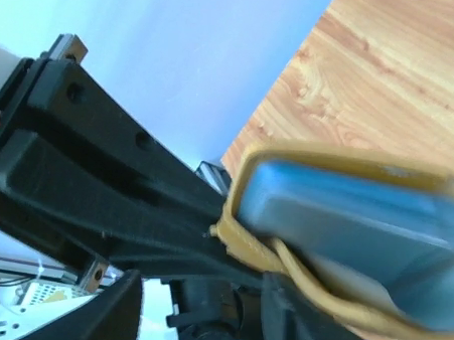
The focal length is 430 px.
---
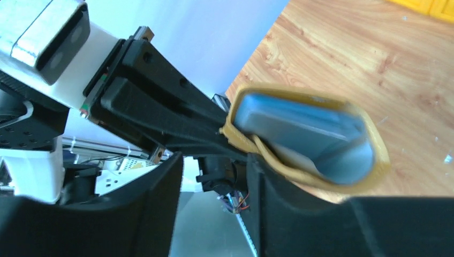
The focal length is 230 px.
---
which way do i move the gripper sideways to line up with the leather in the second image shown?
right
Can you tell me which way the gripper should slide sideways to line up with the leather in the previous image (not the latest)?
right
